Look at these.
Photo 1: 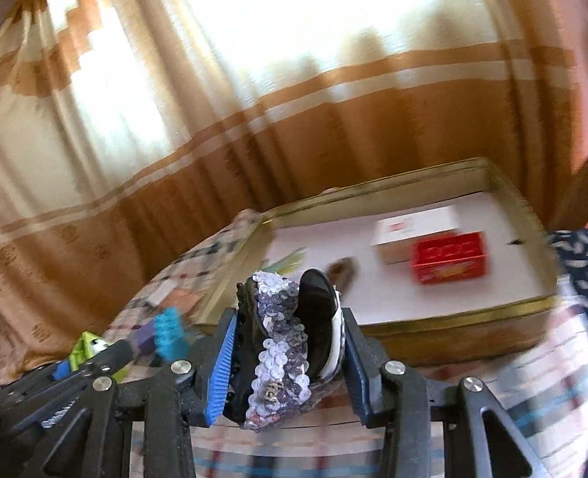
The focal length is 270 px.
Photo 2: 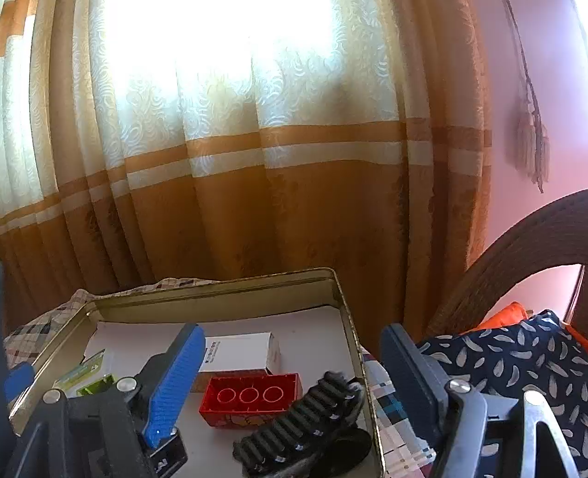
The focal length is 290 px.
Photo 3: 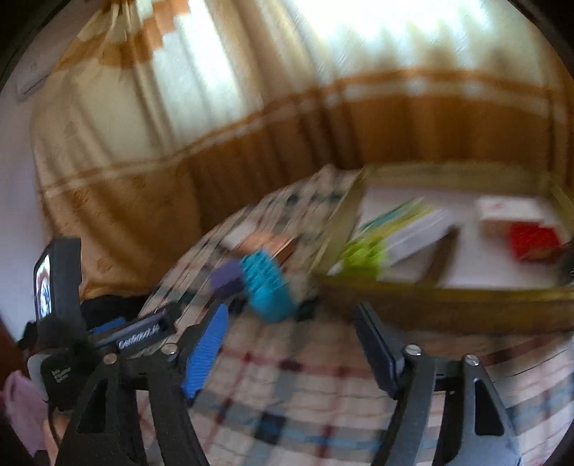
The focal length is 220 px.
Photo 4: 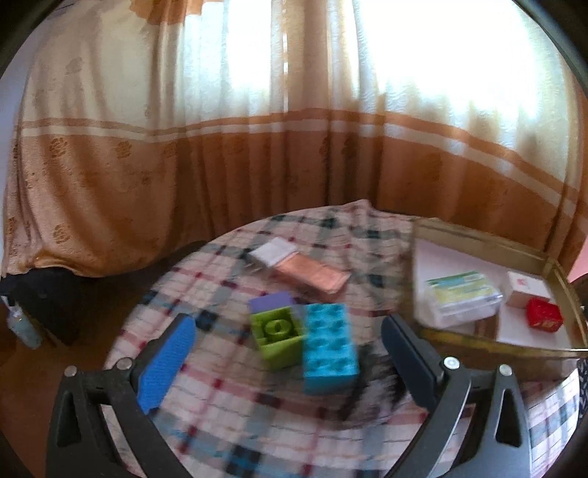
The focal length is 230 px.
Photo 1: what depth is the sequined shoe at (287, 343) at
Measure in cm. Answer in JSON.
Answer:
{"answer_cm": 10.1}
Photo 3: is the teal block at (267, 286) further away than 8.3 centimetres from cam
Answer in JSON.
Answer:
{"answer": true}
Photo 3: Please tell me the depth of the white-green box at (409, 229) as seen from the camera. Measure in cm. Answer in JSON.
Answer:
{"answer_cm": 16.3}
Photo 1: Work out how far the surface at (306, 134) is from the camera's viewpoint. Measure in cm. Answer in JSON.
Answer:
{"answer_cm": 57.7}
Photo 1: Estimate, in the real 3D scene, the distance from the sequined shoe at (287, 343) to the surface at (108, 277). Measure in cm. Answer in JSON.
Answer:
{"answer_cm": 125.4}
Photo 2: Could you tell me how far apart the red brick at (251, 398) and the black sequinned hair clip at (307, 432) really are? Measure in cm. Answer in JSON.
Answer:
{"answer_cm": 6.3}
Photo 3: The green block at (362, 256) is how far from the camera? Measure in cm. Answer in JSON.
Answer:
{"answer_cm": 15.4}
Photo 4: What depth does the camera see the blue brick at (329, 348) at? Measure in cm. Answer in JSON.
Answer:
{"answer_cm": 14.0}
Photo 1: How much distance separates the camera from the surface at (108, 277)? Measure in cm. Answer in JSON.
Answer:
{"answer_cm": 102.4}
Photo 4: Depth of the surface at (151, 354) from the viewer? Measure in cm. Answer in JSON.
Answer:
{"answer_cm": 6.9}
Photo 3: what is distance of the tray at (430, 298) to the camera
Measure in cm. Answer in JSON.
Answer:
{"answer_cm": 11.3}
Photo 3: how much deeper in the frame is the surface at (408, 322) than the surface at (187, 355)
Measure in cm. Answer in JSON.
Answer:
{"answer_cm": 7.4}
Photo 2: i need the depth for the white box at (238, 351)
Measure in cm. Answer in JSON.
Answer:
{"answer_cm": 19.5}
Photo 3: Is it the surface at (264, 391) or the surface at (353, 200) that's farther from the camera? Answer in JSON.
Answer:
{"answer": "surface at (353, 200)"}
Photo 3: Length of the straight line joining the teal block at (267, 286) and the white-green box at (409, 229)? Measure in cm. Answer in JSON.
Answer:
{"answer_cm": 12.9}
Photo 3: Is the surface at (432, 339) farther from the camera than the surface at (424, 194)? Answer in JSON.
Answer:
{"answer": false}
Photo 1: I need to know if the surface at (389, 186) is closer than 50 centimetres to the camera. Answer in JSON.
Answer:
{"answer": true}
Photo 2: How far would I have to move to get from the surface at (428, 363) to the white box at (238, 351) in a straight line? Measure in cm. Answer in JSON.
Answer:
{"answer_cm": 15.1}
